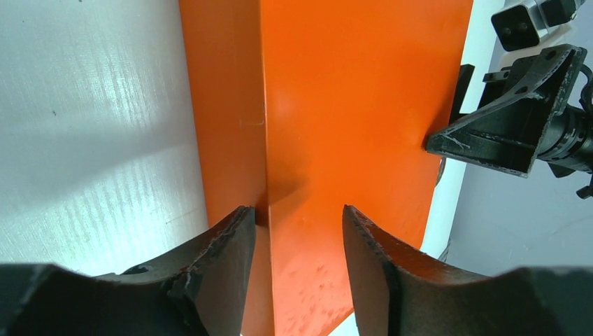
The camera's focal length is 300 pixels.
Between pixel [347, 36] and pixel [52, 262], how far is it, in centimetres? 18.1
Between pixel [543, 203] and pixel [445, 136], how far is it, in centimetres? 61.6
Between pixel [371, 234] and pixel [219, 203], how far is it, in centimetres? 11.0
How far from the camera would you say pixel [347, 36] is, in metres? 0.152
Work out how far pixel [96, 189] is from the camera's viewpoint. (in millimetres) 149
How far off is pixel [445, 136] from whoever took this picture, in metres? 0.241
